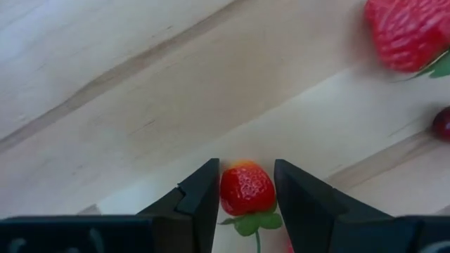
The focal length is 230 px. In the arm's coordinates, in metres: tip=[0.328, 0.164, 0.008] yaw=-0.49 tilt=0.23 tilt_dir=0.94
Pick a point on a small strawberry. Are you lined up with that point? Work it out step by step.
Small strawberry: pixel (245, 189)
Going straight down, the gripper lands at: (248, 168)
Error right in the picture ≈ -0.002 m
Error up in the picture ≈ -0.007 m
Picture right, in the arm's axes = (cos(yaw), sin(yaw)) = (cos(-0.49), sin(-0.49)) = (0.882, -0.471)
Picture up, in the arm's axes = (-sin(yaw), cos(yaw)) = (0.471, 0.882)
Move = error right × picture right + error up × picture up = -0.002 × (0.882, -0.471) + (-0.007) × (0.471, 0.882) = (-0.005, -0.005) m
Target = tip + move = (0.328, 0.164) + (-0.005, -0.005) = (0.323, 0.159) m
Length of the move = √((-0.005)² + (-0.005)²) = 0.007 m
Lined up (within 0.02 m)? 0.007 < 0.02, so yes
